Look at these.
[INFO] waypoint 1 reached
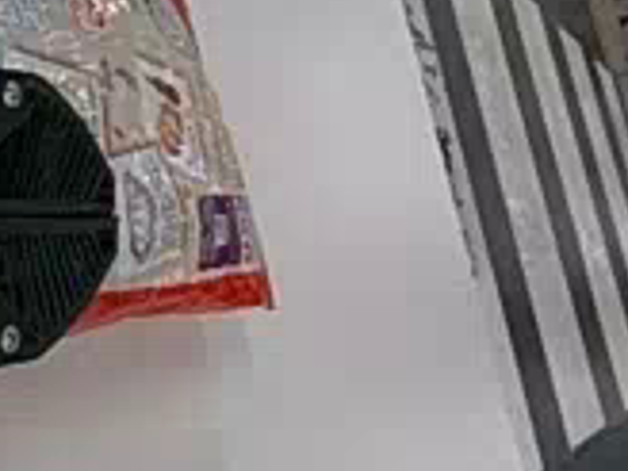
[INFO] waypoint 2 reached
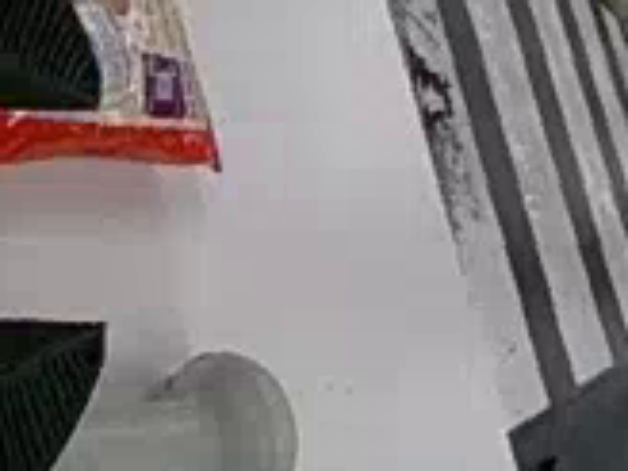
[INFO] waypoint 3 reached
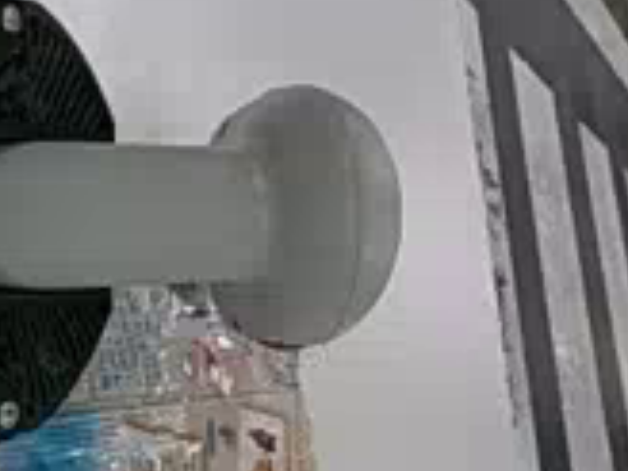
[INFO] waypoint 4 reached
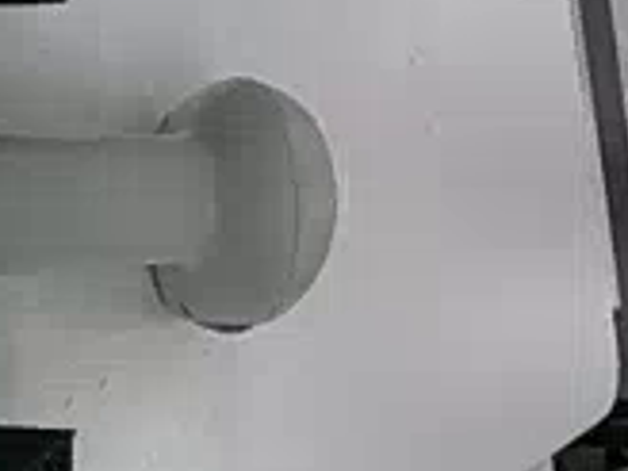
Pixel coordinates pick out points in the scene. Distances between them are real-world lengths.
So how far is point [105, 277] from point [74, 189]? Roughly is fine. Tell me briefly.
Somewhere around 6 cm.
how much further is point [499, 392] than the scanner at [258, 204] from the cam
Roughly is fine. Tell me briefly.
Estimated 20 cm.
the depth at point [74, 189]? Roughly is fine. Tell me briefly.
About 20 cm from the camera.
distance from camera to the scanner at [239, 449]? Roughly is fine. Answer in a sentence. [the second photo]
The camera is 29 cm from the scanner at [239, 449].
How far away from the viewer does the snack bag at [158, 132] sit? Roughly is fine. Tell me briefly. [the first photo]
Maybe 28 cm.
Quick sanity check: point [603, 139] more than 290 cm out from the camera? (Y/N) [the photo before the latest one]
Y
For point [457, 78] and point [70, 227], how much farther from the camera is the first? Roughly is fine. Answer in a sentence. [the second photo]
Depth difference is 259 cm.
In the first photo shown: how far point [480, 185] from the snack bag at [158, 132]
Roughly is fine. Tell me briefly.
Estimated: 279 cm.
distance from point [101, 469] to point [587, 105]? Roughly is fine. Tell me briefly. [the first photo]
About 515 cm apart.
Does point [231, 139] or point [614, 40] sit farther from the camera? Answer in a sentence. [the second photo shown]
Point [614, 40] sits farther back.
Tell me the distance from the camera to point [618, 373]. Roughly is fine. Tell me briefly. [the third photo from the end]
About 357 cm from the camera.
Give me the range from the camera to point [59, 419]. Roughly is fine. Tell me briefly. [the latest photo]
Looks like 24 cm.
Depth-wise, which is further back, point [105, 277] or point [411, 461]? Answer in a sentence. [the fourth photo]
The more distant is point [411, 461].
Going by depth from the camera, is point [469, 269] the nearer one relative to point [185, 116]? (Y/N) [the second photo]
N
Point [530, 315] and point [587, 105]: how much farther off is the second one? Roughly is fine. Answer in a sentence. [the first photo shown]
My estimate is 199 cm.
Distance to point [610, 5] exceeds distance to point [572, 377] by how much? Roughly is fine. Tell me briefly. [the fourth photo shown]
By about 245 cm.
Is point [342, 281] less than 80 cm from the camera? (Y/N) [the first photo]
Y
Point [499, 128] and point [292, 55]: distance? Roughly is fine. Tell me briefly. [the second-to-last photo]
About 276 cm.
